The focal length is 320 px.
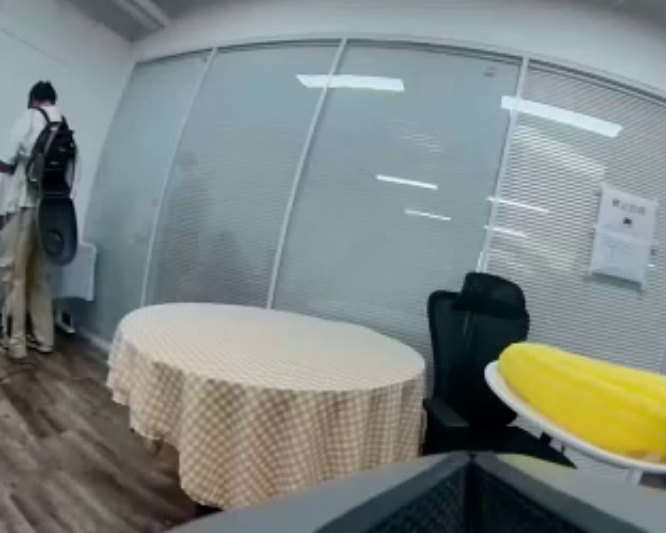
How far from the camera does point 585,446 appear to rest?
0.413ft

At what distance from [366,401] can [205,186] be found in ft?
6.172

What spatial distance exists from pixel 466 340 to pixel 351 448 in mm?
737

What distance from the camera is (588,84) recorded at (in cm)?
125.2

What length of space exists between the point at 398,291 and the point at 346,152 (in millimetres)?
808

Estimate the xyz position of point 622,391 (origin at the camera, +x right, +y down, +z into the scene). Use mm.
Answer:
(155, 70, 120)

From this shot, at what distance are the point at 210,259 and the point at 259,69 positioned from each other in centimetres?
125.9

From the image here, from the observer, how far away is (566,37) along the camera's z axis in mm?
1305

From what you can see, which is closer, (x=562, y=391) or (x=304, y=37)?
(x=562, y=391)

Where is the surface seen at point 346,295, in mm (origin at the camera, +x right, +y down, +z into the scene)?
(68, 147, 1692)

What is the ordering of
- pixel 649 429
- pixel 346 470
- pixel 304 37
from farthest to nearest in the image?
pixel 304 37 > pixel 346 470 > pixel 649 429

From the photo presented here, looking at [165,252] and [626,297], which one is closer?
[626,297]

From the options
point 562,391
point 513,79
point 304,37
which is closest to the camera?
point 562,391

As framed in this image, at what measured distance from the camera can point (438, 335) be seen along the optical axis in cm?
120.8

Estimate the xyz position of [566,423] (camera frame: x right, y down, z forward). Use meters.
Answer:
(0.134, 0.096, 0.143)

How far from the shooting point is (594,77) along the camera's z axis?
4.030 ft

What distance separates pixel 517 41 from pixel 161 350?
210.6cm

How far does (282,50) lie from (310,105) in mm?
552

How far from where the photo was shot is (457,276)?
146.2 centimetres

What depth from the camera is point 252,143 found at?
2.038m

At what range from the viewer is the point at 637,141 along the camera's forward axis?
111.9 cm

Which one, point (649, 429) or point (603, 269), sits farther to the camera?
point (603, 269)

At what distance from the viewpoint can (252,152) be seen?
6.659ft
